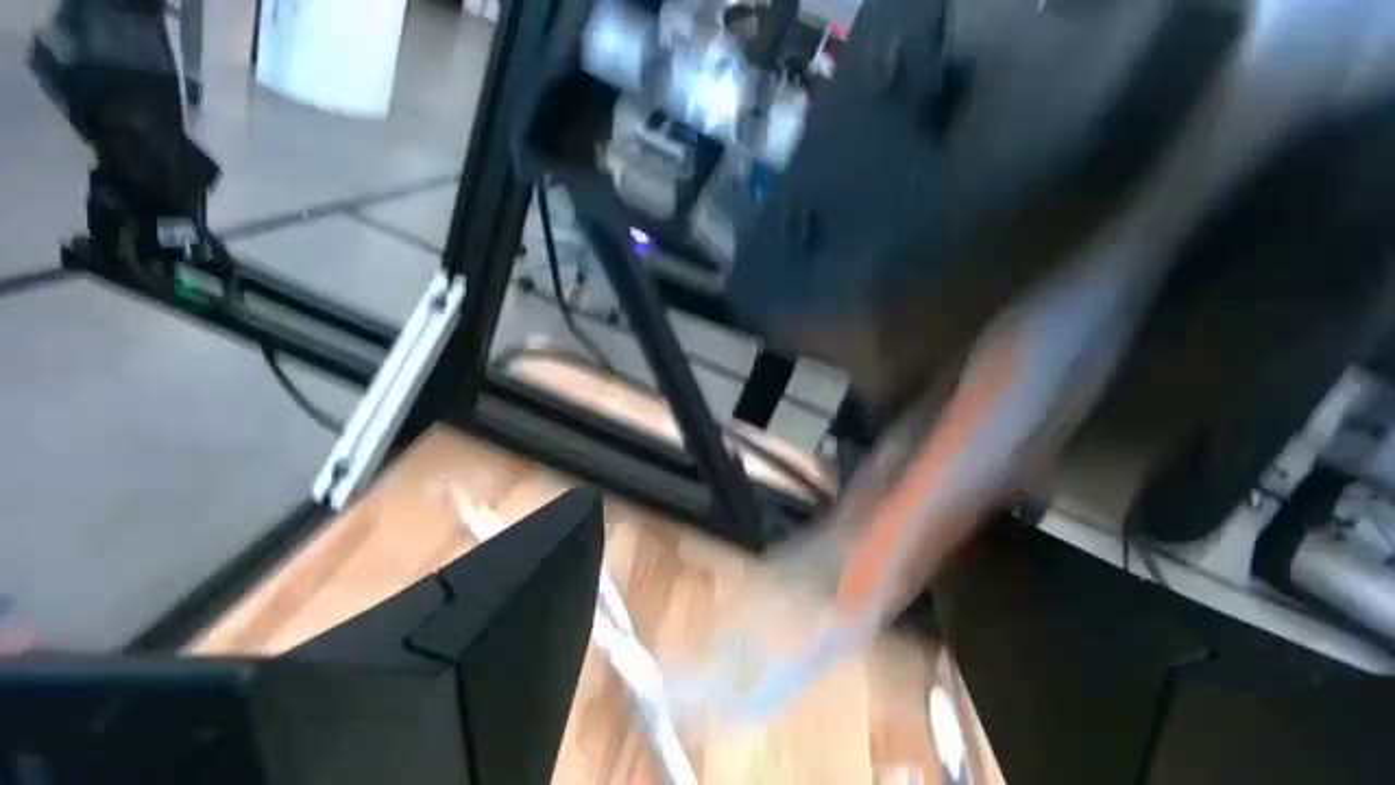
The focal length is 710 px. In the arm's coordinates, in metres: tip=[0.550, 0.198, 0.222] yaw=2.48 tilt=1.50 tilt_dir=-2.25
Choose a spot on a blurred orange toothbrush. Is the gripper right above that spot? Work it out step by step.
Blurred orange toothbrush: at (927, 491)
Going straight down, the gripper lands at: (766, 515)
Offset right in the picture ≈ 0.006 m
Offset up in the picture ≈ -0.026 m, ignoring height (the point only appears above the landing spot because of the viewpoint)
Picture right, in the arm's axes = (cos(yaw), sin(yaw)) = (cos(2.48), sin(2.48)) = (-0.789, 0.614)
Picture up, in the arm's axes = (-sin(yaw), cos(yaw)) = (-0.614, -0.789)
Move = offset right × picture right + offset up × picture up = 0.006 × (-0.789, 0.614) + (-0.026) × (-0.614, -0.789) = (0.011, 0.024) m
Goal = tip + move = (0.550, 0.198) + (0.011, 0.024) = (0.561, 0.222) m
Distance to move = √(0.011² + 0.024²) = 0.026 m
Lined up (within 0.02 m)? 0.026 ≥ 0.02, so no
